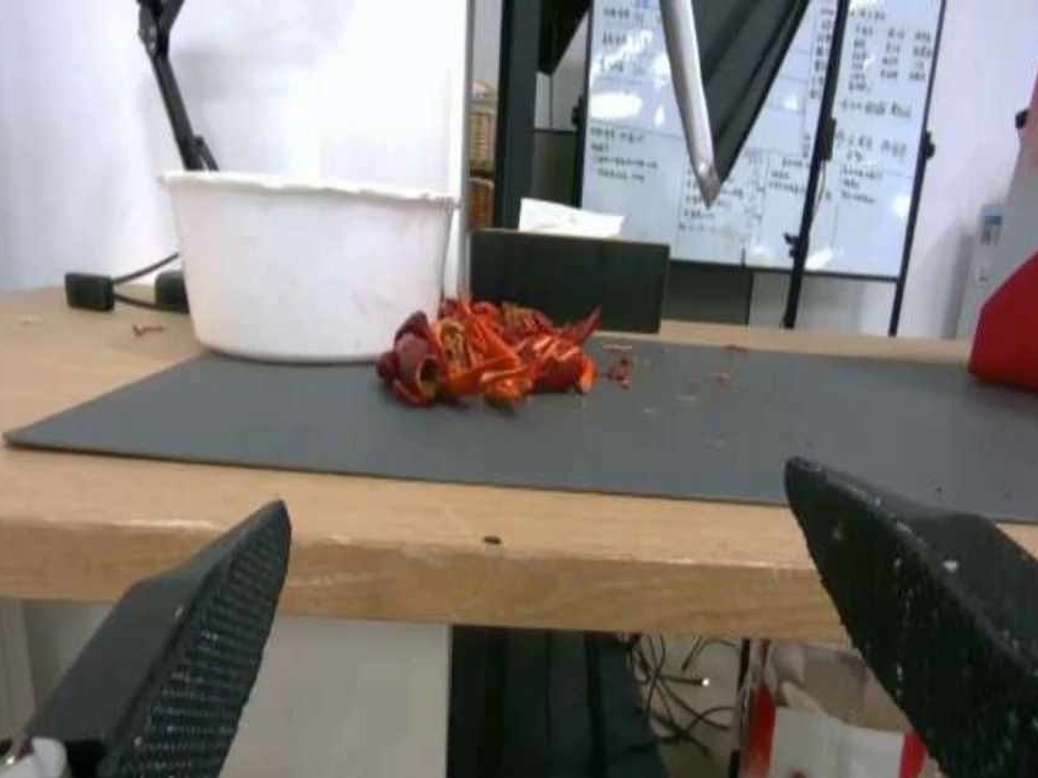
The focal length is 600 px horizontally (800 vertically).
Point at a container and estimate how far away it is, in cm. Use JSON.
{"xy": [307, 271], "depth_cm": 37.7}
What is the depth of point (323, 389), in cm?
35.6
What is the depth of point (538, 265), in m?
0.67
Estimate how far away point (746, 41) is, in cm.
105.8
